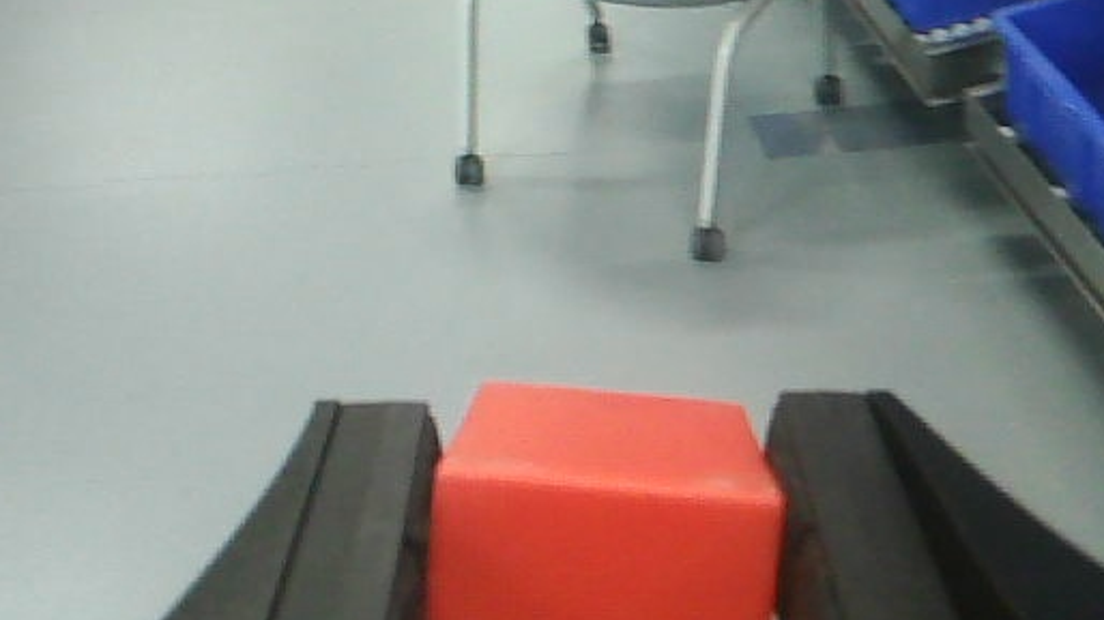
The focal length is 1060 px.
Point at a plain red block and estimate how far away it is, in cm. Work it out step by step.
Pixel: (608, 522)
Edges: (430, 557), (776, 562)
Size in pixels = √((776 − 430)² + (562 − 557)²) = 346 px
True size ≈ 3.3 cm
Depth = focal length × true size ÷ size in pixels = 1060 × 3.3 ÷ 346 = 10.1 cm
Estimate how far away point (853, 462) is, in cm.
10.1
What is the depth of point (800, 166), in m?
1.754
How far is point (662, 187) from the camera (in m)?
1.723
